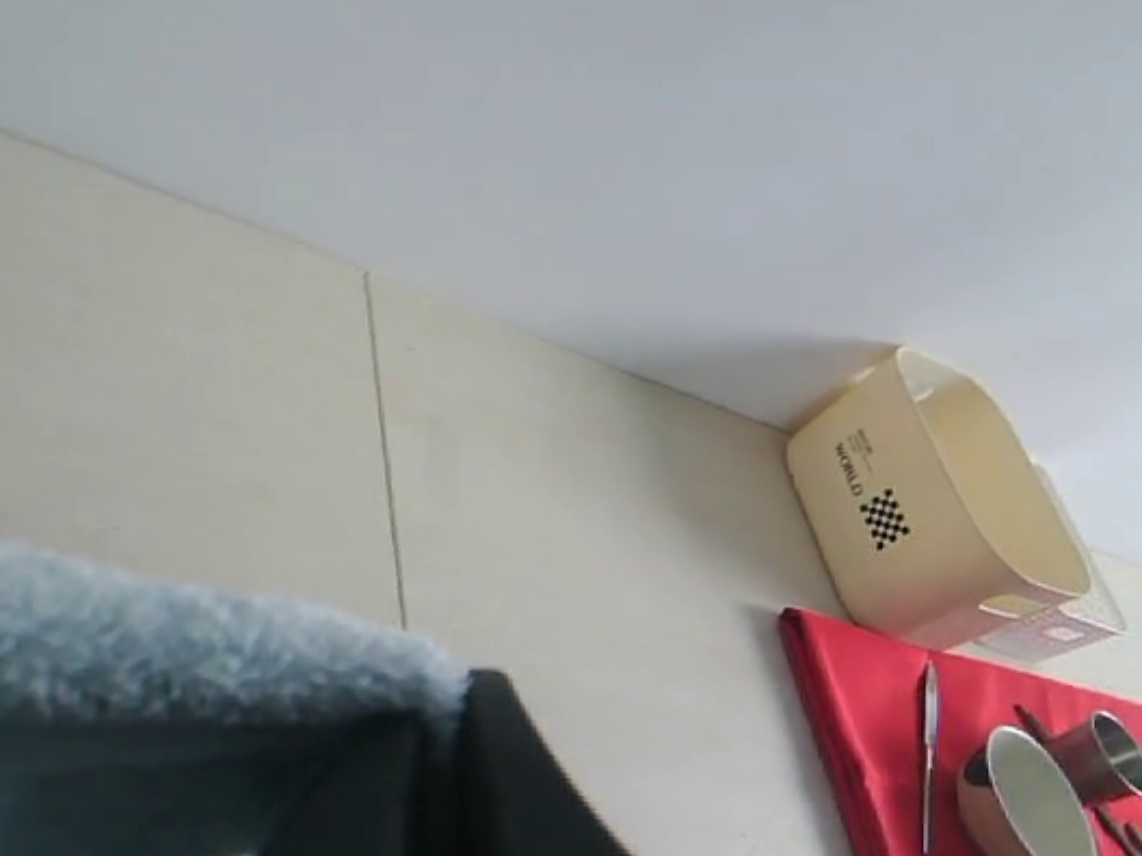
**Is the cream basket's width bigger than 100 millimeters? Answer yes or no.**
yes

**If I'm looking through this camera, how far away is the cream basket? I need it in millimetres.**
Somewhere near 911 millimeters.

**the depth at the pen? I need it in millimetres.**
Roughly 906 millimeters.

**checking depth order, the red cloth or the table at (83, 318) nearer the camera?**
The table sits closer.

